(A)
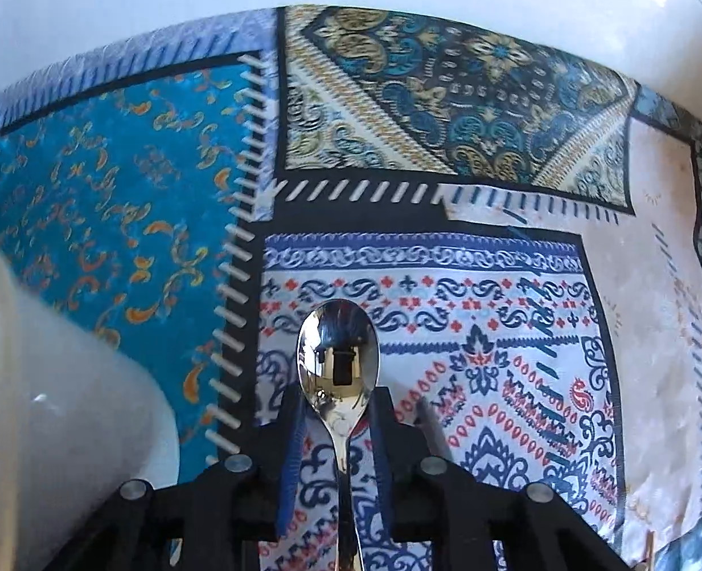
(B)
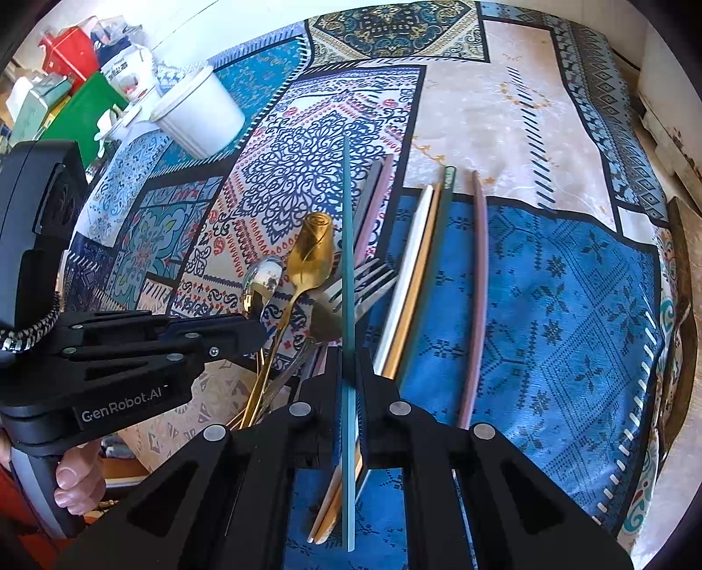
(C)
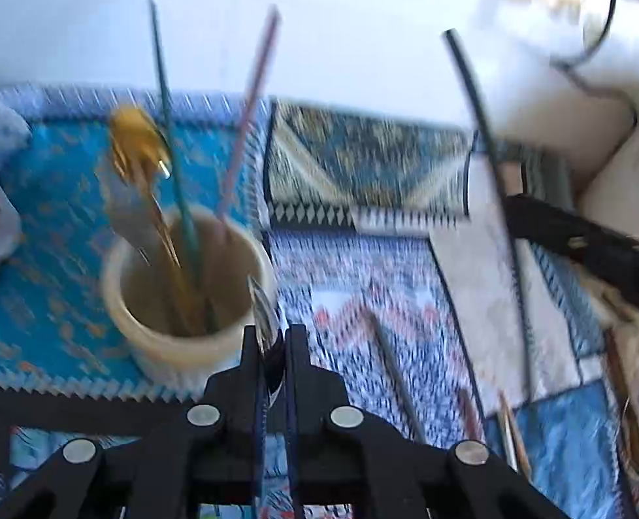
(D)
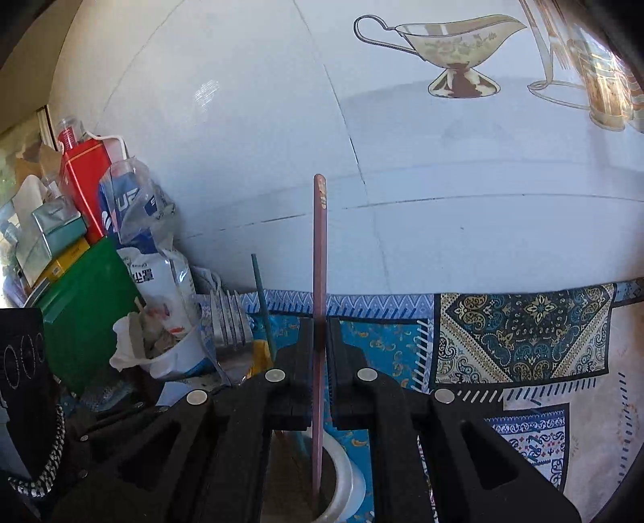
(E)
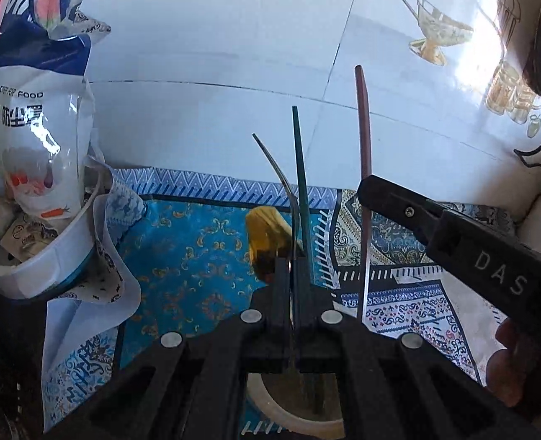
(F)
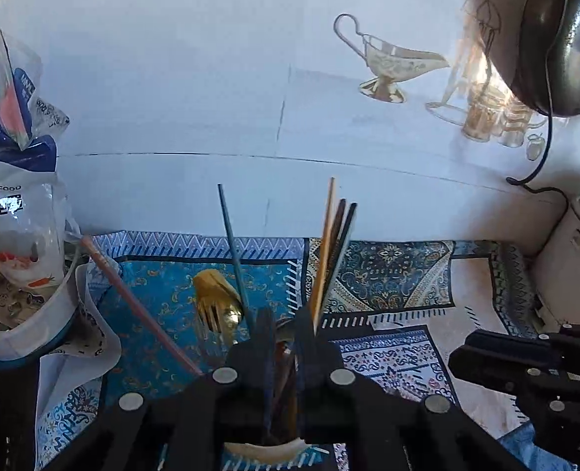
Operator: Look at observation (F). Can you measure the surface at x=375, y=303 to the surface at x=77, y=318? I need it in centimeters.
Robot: approximately 37.2 centimeters
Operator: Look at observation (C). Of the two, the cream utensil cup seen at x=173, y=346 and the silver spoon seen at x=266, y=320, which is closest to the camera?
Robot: the silver spoon
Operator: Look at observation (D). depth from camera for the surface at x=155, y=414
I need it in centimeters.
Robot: approximately 10.4 centimeters
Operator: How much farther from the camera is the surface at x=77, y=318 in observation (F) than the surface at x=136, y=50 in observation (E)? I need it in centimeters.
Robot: 7.2 centimeters
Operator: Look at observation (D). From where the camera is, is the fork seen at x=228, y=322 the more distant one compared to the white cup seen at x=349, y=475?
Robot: yes
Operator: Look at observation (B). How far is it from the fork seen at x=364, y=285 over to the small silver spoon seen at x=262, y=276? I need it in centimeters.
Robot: approximately 7.3 centimeters
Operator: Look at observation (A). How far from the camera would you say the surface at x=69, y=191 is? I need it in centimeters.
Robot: approximately 16.1 centimeters
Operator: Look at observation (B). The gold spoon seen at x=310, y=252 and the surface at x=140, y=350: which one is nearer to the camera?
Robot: the surface at x=140, y=350
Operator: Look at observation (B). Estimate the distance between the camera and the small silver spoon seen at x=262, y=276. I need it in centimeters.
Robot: approximately 17.7 centimeters
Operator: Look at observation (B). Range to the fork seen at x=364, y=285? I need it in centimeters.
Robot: approximately 14.9 centimeters
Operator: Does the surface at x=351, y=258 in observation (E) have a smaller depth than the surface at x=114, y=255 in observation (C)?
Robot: no
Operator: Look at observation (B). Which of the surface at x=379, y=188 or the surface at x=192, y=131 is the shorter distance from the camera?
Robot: the surface at x=379, y=188
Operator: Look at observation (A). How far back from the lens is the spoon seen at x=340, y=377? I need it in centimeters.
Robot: approximately 12.0 centimeters
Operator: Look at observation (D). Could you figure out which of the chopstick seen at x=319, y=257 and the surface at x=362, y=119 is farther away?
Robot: the surface at x=362, y=119
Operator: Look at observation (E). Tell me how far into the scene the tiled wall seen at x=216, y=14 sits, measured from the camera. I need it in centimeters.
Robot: approximately 16.6 centimeters
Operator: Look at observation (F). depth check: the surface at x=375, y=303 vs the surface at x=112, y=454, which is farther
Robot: the surface at x=375, y=303
